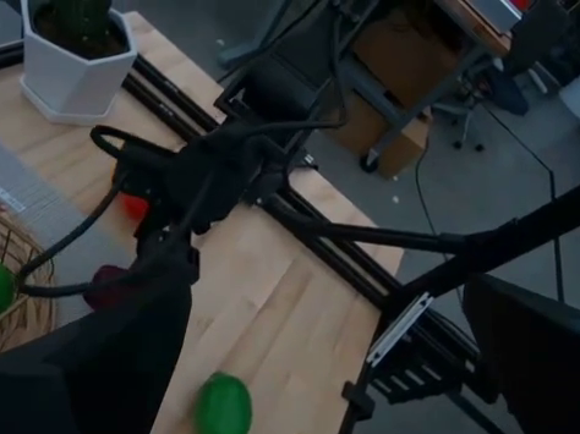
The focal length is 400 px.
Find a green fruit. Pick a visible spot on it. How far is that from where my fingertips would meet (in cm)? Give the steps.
Where the fingertips would meet: pixel (333, 293), depth ≈ 11.0 cm
Green fruit: pixel (224, 405), depth ≈ 45.5 cm
Ahead = object depth − fingertip depth = 45.5 − 11.0 = 34.5 cm
Right of the fingertips ≈ -9.3 cm
Down from the fingertips ≈ 19.0 cm
Distance = √(ahead² + right² + down²) = √(34.5² + (-9.3)² + 19.0²) = 40.5 cm
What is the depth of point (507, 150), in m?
4.18
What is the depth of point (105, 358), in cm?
6.7
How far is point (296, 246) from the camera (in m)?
0.72
